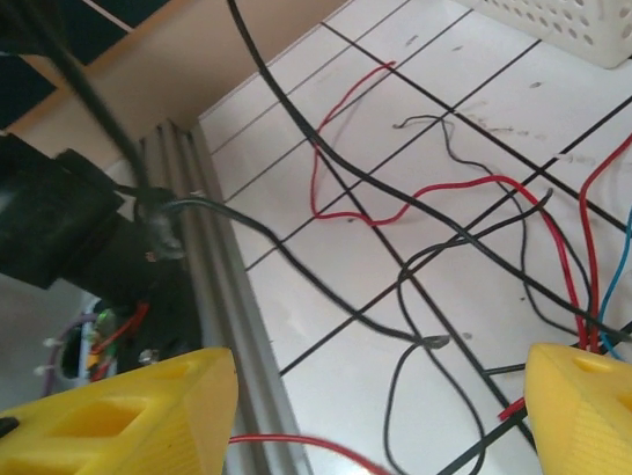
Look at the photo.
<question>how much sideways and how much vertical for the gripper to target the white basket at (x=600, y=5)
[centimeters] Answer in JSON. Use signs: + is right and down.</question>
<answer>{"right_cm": 12.8, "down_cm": -5.7}</answer>
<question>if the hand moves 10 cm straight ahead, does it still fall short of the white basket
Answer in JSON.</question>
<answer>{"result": true}</answer>
